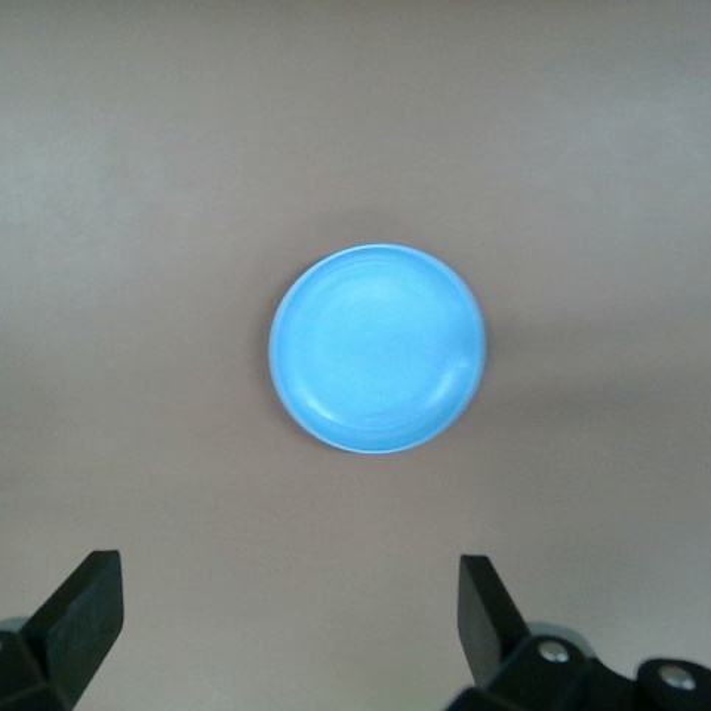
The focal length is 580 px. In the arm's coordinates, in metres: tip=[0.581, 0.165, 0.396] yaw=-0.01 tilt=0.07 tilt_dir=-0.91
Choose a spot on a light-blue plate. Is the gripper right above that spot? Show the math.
Light-blue plate: at (378, 334)
Where the gripper would land: (301, 351)
Error right in the picture ≈ 0.074 m
Error up in the picture ≈ 0.016 m
Picture right, in the arm's axes = (cos(yaw), sin(yaw)) = (cos(-0.01), sin(-0.01)) = (1.000, -0.010)
Picture up, in the arm's axes = (-sin(yaw), cos(yaw)) = (0.010, 1.000)
Move = error right × picture right + error up × picture up = 0.074 × (1.000, -0.010) + 0.016 × (0.010, 1.000) = (0.074, 0.015) m
Goal = tip + move = (0.581, 0.165) + (0.074, 0.015) = (0.655, 0.180) m
Length of the move = √(0.074² + 0.015²) = 0.076 m
Lined up (within 0.02 m)? 0.076 ≥ 0.02, so no
